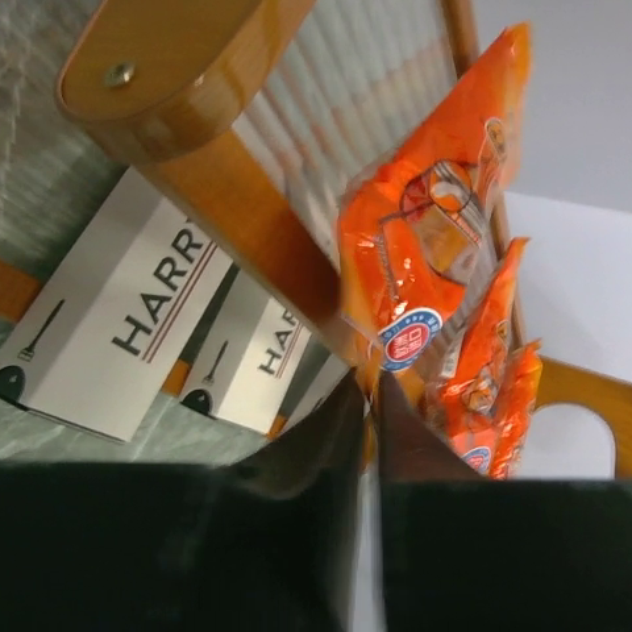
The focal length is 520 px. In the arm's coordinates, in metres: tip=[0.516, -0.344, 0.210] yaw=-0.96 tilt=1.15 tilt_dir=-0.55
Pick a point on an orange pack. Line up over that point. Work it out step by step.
Orange pack: at (415, 224)
Going straight down, the gripper lands at: (25, 273)
Gap right in the picture ≈ 0.026 m
Gap up in the picture ≈ 0.039 m
Picture right, in the arm's axes = (cos(yaw), sin(yaw)) = (cos(-0.96), sin(-0.96)) = (0.574, -0.819)
Picture up, in the arm's axes = (-sin(yaw), cos(yaw)) = (0.819, 0.574)
Move = gap right * picture right + gap up * picture up = 0.026 * (0.574, -0.819) + 0.039 * (0.819, 0.574) = (0.047, 0.001) m
New position = tip + move = (0.516, -0.344) + (0.047, 0.001) = (0.563, -0.343) m
Length of the move = sqrt(0.047^2 + 0.001^2) = 0.047 m
Lined up already (within 0.02 m)? 0.047 >= 0.02, so no
